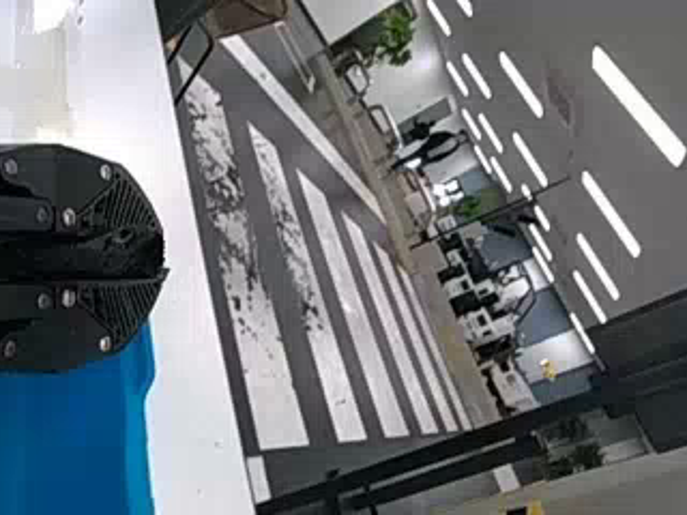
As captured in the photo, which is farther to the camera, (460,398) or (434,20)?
(434,20)

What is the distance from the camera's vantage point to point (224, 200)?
240.1 centimetres

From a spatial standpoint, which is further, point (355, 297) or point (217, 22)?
point (355, 297)

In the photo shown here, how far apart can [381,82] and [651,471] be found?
21.389ft

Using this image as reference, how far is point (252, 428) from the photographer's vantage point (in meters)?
1.751

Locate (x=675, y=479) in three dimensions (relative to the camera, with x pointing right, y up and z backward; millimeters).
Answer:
(1144, -772, -1704)

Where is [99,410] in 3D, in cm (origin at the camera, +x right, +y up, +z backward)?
(-12.4, -7.8, -22.7)

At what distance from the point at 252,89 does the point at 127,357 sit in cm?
390.3

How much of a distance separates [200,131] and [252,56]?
2.132m

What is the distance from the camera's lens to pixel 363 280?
4.334m

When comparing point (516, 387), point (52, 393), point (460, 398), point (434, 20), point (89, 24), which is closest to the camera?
point (52, 393)

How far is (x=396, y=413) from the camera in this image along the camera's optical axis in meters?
3.460

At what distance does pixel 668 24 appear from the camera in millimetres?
3262

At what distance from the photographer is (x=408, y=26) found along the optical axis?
23.091ft

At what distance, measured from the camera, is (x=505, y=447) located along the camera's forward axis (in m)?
1.959

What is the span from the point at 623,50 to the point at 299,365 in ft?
11.983

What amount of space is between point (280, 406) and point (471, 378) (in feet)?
19.014

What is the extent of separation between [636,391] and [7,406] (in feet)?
4.355

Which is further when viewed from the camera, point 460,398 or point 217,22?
point 460,398

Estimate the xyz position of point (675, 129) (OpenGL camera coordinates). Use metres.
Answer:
(2.559, 0.993, -3.792)

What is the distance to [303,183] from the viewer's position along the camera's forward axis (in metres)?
3.939

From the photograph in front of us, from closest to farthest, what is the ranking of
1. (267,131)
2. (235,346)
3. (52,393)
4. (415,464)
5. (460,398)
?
(52,393) → (415,464) → (235,346) → (267,131) → (460,398)

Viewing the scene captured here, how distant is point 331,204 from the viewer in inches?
177.59
